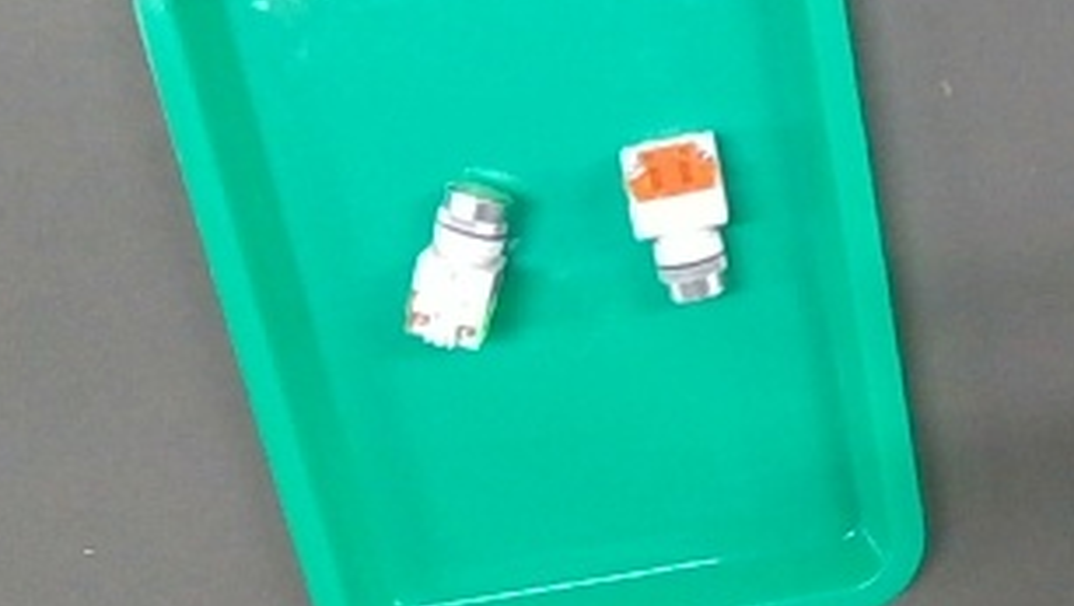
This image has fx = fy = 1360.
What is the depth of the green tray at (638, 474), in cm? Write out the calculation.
Real size: about 26.2 cm
Edge pixels: (230, 317), (871, 190)
Apparent size = sqrt((871 - 230)^2 + (317 - 190)^2) = 653 px
Depth = focal length * real size / apparent size = 1360 * 26.2 / 653 = 54.6 cm
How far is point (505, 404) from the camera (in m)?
0.585
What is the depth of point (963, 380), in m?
0.583
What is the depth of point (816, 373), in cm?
57.9
